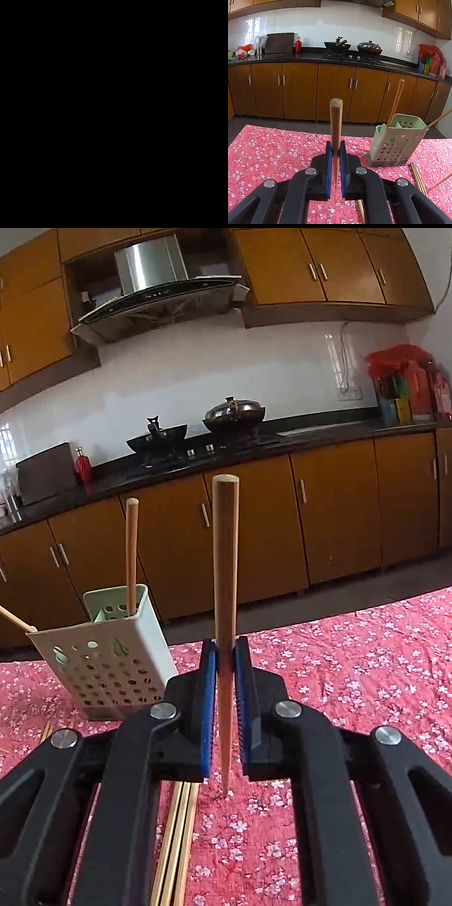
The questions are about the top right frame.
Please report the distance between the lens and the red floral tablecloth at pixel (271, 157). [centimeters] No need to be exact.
About 32 cm.
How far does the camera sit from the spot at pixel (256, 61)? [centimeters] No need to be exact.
About 114 cm.
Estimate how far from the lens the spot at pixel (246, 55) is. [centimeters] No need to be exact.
About 143 cm.
